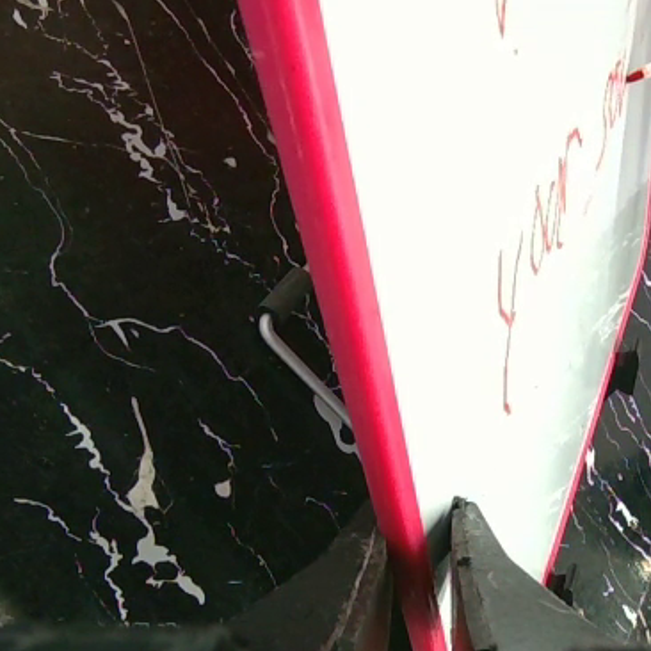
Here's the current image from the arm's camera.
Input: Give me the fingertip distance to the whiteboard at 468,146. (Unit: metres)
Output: The distance from the fingertips to the whiteboard at 468,146 is 0.075 m.
